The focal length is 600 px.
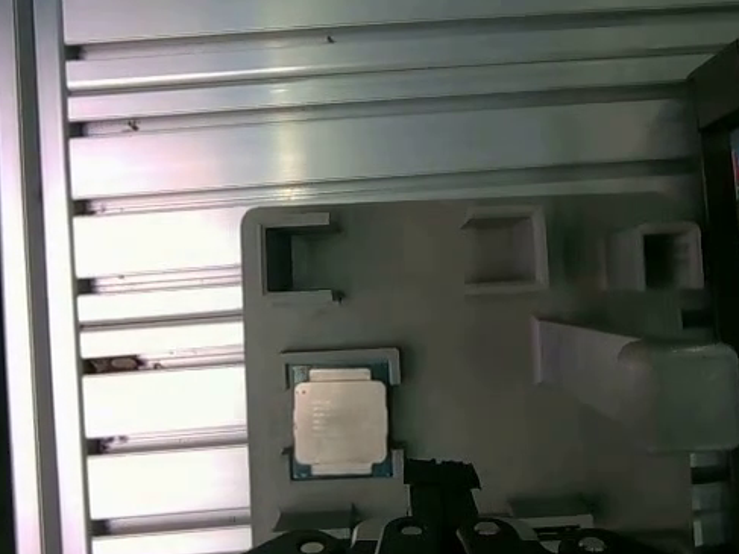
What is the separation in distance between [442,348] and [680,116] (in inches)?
6.83

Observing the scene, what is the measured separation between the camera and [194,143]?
0.309 metres

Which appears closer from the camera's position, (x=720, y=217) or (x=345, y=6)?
(x=720, y=217)

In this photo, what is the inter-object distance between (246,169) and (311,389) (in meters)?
0.116

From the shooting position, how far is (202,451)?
0.307 metres

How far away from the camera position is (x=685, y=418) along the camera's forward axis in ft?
0.514

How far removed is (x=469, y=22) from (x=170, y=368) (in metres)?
0.235

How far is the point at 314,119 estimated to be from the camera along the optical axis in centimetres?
30.8

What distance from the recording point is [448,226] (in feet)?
0.976

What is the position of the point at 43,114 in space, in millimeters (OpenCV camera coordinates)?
(-166, -83, 311)

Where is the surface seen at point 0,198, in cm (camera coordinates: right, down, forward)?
(-18.6, -4.0, 30.9)

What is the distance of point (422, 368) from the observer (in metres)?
0.298

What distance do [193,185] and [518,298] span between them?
0.173 m

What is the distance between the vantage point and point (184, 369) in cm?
30.8

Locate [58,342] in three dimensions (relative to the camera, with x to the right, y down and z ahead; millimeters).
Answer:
(-156, 33, 309)

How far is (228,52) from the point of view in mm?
310

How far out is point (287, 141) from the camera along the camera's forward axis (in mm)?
308

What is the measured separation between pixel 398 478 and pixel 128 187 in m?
0.199

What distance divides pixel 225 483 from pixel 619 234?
227 millimetres
